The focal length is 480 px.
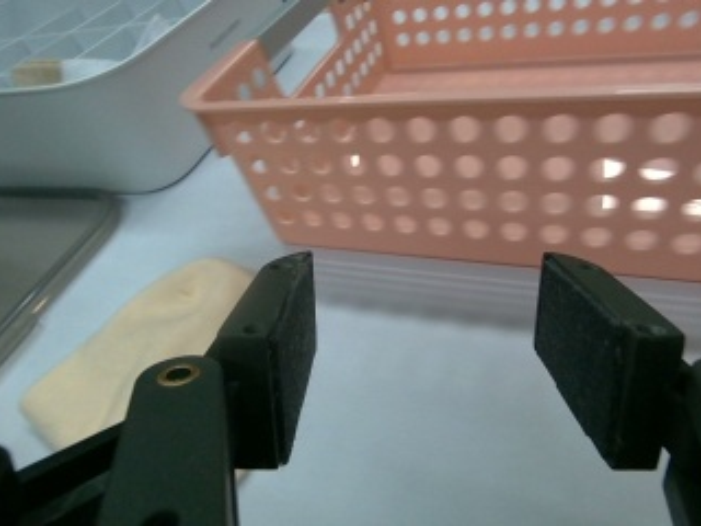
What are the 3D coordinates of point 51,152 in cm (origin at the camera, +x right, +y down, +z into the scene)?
(-18.3, -6.8, 30.6)

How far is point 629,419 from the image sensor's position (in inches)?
2.76

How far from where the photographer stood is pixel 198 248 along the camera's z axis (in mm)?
265

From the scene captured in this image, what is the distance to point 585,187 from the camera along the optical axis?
0.155m

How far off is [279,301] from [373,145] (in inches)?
4.16

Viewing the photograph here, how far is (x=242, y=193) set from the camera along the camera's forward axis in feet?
0.957

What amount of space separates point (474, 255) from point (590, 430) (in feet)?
0.418

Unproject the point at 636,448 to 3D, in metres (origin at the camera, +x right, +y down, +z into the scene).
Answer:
(0.045, 0.029, 0.071)

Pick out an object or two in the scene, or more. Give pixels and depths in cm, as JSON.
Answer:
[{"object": "flat peach sock", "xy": [132, 347], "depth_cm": 20.7}]

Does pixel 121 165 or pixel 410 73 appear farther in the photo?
pixel 410 73

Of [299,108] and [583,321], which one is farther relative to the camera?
[299,108]

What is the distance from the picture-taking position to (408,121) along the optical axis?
16.0cm

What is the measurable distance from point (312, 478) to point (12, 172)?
0.309 meters

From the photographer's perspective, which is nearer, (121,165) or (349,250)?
(349,250)

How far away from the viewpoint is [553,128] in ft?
0.468

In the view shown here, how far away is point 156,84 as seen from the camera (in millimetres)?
284

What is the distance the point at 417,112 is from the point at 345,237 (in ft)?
0.268

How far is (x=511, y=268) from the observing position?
0.200 meters
